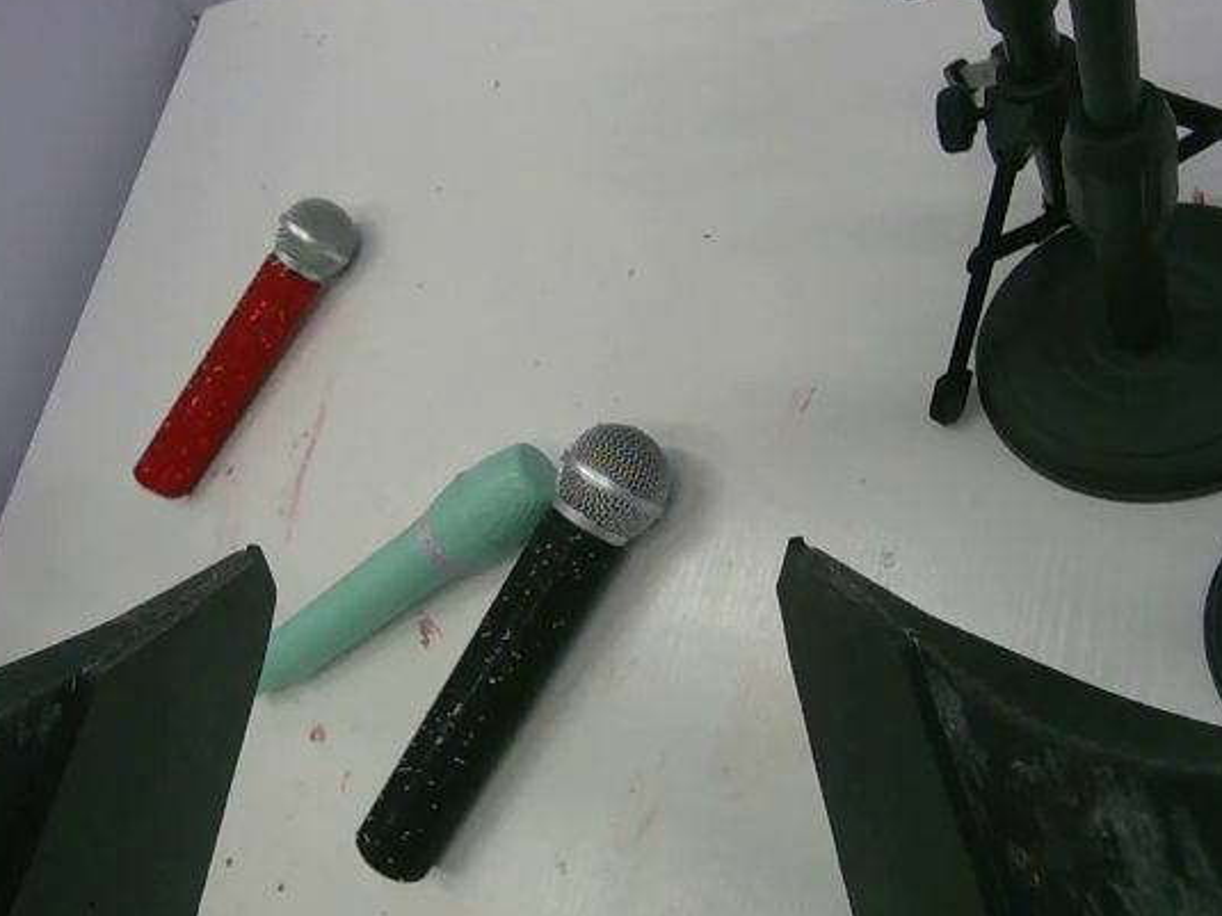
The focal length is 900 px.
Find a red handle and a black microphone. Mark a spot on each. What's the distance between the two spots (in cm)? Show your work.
Red handle: pixel (277, 298), depth ≈ 58.4 cm
Black microphone: pixel (613, 492), depth ≈ 38.0 cm
Offset in the image plane ≈ 23.8 cm
Depth offset = 58.4 - 38.0 = 20.4 cm
Total distance = √(offset in the image plane² + depth offset²) = √(23.8² + 20.4²) = 31.3 cm
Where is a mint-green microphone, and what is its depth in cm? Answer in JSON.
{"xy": [487, 512], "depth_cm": 42.1}
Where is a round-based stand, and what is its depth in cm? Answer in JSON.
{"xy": [1182, 421], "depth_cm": 29.5}
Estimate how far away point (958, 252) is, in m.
0.372
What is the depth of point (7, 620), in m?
0.734
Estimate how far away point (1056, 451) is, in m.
0.316
